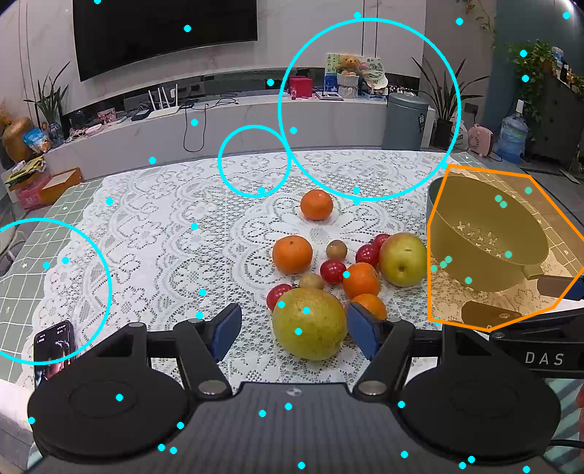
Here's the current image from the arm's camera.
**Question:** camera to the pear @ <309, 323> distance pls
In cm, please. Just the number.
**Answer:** 21.4

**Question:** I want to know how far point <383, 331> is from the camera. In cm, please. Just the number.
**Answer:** 10.4

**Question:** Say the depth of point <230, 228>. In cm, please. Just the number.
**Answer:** 39.6

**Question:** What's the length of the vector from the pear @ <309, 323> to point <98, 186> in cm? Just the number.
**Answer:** 61.1

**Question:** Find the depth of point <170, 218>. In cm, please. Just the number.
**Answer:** 41.7

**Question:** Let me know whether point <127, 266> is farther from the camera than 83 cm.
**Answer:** Nope

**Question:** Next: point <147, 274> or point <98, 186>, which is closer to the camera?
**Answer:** point <147, 274>

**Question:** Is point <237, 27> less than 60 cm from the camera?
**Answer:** Nope

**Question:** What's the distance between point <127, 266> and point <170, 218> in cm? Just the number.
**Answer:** 11.6

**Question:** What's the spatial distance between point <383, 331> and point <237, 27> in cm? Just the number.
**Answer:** 175.1

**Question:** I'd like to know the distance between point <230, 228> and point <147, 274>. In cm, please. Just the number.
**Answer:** 13.9

